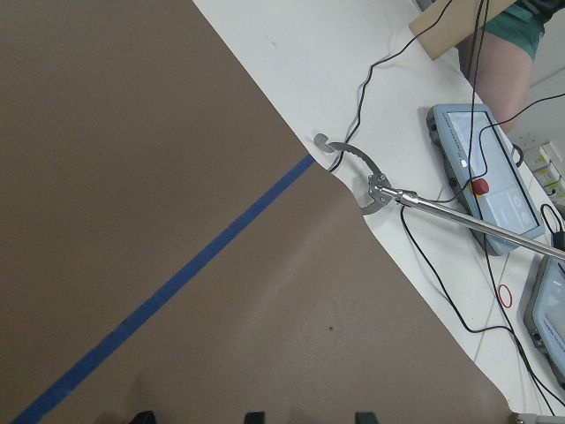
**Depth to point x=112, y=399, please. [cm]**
24.5 cm

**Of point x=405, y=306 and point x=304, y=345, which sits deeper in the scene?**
point x=405, y=306

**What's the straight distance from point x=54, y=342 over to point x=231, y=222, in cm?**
14.9 cm

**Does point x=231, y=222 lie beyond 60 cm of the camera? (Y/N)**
N

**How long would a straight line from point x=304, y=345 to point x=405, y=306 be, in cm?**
13.7 cm

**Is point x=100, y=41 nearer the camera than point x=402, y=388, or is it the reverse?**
point x=100, y=41

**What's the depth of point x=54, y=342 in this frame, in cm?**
23.8 cm

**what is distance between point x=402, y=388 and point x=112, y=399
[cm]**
25.6 cm

